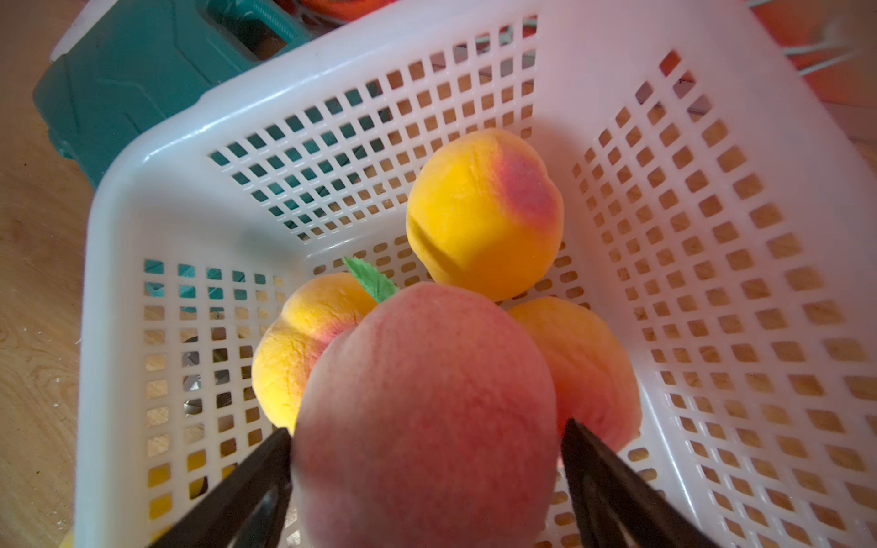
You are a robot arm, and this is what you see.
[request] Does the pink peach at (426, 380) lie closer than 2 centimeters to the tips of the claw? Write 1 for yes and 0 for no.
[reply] 0
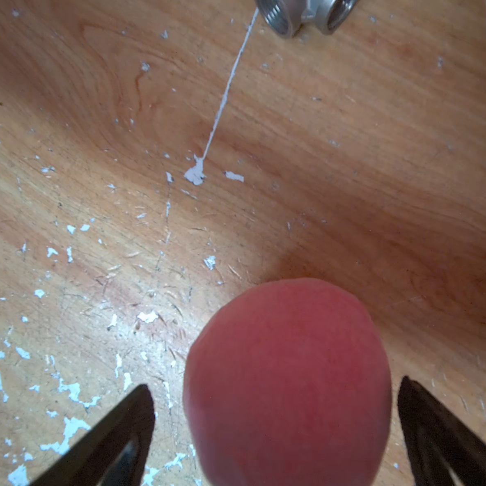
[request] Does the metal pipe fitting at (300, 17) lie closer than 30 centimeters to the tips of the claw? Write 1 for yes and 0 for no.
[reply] 1
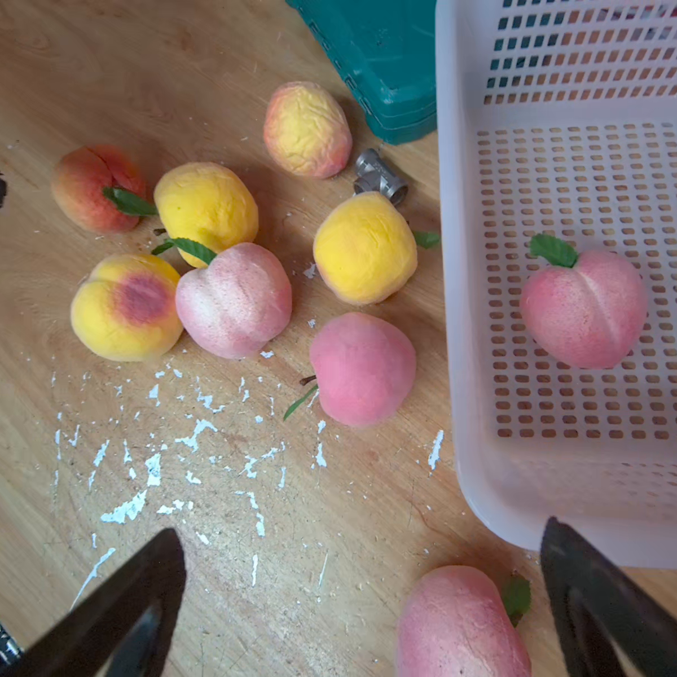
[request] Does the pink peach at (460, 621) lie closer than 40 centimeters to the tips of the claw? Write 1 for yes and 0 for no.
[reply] 1
